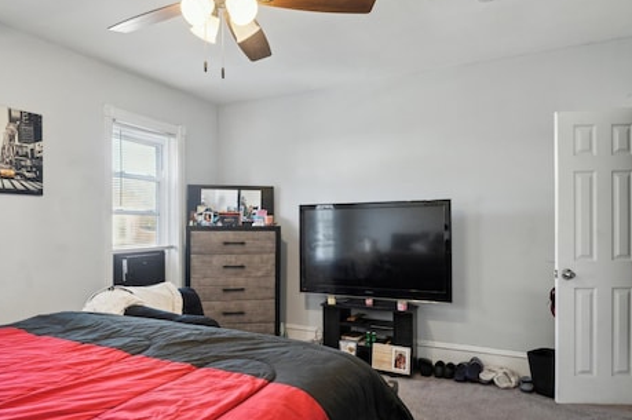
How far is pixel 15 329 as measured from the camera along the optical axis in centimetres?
181

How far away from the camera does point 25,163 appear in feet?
9.32

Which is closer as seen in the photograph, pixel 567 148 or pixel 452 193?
pixel 567 148

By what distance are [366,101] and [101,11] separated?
2.46m

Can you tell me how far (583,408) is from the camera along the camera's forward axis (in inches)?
121

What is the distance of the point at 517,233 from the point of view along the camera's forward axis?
3733 mm

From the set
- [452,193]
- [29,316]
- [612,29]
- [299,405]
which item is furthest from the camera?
[452,193]

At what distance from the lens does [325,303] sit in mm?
4072

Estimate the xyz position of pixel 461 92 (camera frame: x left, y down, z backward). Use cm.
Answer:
(-124, -100, -394)

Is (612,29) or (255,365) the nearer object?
(255,365)

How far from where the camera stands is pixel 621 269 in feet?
10.5

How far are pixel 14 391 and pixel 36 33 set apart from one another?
2.75 meters

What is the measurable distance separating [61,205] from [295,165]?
2.30 m

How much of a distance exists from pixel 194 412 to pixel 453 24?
300cm

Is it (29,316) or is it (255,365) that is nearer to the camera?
(255,365)

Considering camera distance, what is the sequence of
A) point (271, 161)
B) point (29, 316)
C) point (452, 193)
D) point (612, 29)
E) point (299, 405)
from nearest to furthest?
1. point (299, 405)
2. point (29, 316)
3. point (612, 29)
4. point (452, 193)
5. point (271, 161)

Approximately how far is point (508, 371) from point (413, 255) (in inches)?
46.4

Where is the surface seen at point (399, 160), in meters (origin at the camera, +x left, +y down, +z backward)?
(-0.76, -0.45, -4.14)

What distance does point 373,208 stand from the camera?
12.8 feet

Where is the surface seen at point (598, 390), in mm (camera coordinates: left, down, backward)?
(-1937, 1257, -3174)

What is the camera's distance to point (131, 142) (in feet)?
12.9

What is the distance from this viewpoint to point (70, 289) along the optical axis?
3.13 metres

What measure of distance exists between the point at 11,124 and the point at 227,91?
2.14 meters
